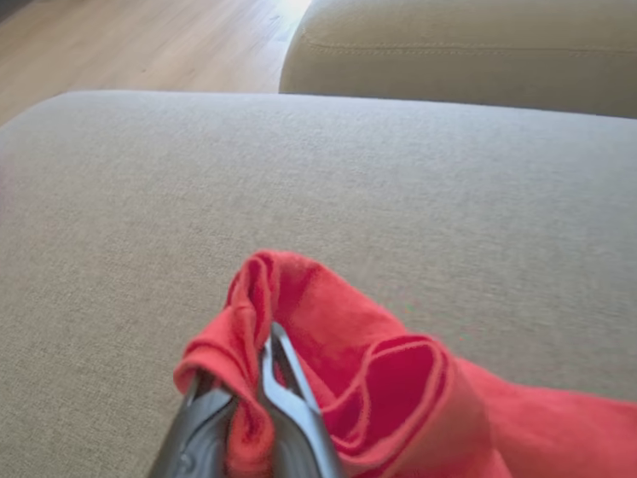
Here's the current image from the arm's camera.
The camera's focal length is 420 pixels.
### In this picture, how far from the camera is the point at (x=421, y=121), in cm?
29.2 centimetres

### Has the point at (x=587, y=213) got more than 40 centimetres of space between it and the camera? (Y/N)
N

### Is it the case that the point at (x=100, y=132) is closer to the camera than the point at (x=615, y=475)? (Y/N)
N

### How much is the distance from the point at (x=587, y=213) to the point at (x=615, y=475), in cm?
12.5 centimetres

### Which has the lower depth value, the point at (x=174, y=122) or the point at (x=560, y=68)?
The point at (x=174, y=122)

